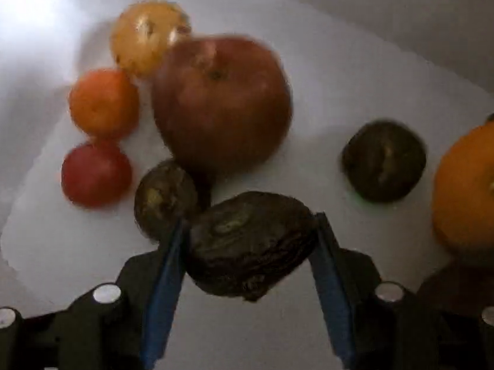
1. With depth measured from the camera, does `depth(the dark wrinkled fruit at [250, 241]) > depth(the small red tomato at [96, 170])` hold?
No.
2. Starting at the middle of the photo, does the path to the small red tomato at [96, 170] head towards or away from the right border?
Away from.
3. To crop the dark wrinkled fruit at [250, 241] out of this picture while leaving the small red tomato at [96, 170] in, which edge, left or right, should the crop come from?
Right.
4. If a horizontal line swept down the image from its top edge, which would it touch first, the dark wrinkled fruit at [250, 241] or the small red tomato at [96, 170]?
The small red tomato.
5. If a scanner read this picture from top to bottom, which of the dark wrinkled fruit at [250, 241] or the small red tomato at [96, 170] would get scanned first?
The small red tomato.
